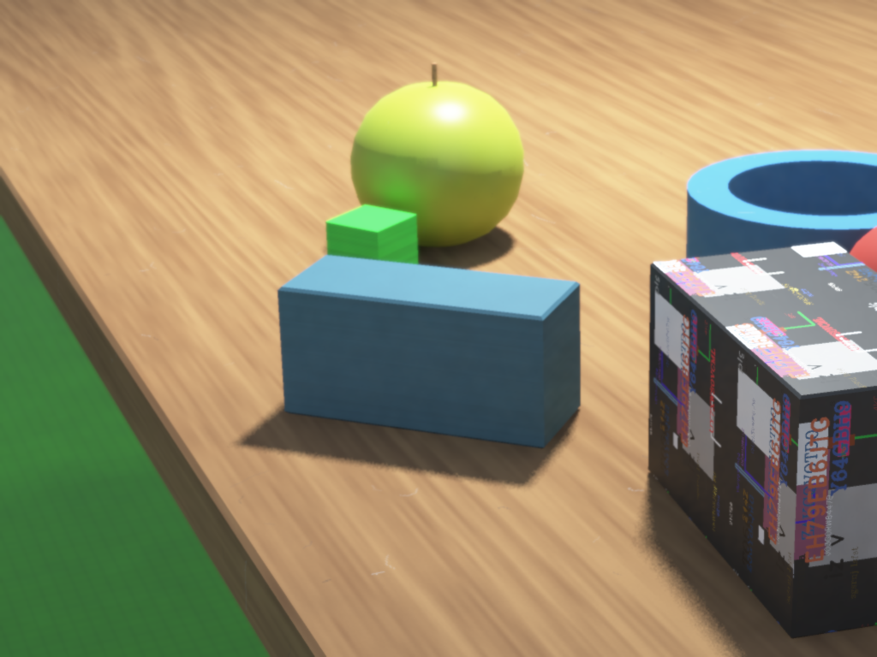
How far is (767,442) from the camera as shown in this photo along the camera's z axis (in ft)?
1.806

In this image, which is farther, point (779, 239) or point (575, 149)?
point (575, 149)

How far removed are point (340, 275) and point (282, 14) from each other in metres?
0.696

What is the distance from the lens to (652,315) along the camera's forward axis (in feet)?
2.081

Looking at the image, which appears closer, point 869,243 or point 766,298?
point 766,298

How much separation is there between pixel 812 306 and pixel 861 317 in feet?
0.053

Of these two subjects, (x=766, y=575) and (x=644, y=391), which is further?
(x=644, y=391)

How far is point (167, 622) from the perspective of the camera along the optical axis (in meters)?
2.226

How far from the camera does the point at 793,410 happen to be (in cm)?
53.0

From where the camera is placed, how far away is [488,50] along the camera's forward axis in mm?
1243

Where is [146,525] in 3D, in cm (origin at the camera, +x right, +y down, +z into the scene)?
(-35.9, 24.2, 245.6)

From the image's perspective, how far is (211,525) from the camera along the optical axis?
0.659 m

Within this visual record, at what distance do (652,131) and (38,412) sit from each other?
6.192 ft

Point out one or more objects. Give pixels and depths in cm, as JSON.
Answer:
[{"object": "box", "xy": [773, 423], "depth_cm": 54.5}]

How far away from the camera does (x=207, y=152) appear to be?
1039 millimetres

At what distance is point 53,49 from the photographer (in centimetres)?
128.3

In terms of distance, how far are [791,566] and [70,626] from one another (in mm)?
1774

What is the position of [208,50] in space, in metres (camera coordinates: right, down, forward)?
(-0.146, -0.177, 1.268)
